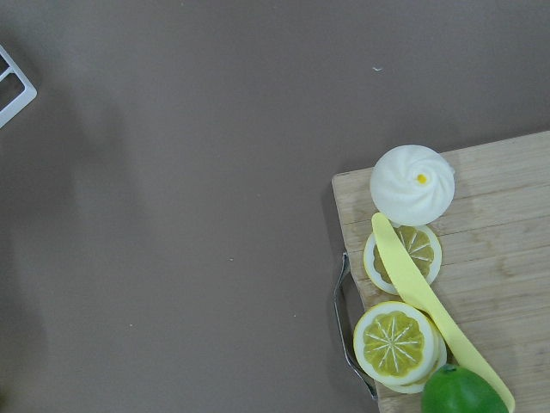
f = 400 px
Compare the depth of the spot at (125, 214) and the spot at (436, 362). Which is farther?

the spot at (125, 214)

